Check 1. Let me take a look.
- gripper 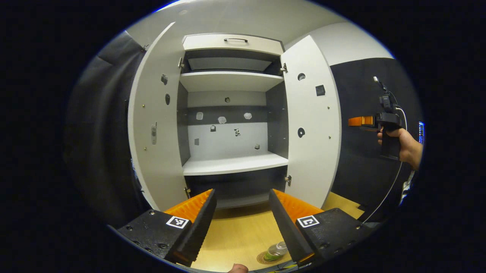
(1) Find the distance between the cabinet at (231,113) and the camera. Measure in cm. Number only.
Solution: 71.8
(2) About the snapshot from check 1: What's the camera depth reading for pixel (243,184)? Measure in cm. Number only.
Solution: 68.2
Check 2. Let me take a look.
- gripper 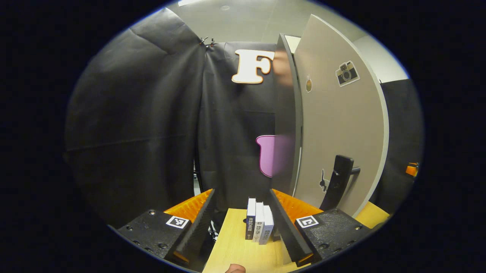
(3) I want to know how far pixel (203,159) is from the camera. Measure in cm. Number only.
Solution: 61.6
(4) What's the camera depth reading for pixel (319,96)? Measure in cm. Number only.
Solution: 21.4
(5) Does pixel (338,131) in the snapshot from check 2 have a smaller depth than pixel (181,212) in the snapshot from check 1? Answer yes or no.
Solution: no
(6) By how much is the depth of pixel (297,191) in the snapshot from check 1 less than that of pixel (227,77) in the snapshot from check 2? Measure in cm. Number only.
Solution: 18.1
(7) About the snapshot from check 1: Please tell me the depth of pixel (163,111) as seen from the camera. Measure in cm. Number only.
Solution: 28.0
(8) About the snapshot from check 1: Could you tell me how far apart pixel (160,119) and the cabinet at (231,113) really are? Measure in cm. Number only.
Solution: 49.6
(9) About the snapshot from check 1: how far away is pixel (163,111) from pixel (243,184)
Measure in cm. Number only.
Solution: 60.7
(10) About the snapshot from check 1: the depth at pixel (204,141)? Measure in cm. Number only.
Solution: 69.6
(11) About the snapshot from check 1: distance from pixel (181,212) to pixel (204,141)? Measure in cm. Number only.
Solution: 64.1
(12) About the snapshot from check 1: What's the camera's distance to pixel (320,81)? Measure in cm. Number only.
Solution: 28.2
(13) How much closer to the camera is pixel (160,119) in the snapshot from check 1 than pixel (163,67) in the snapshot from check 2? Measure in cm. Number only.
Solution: 4.9
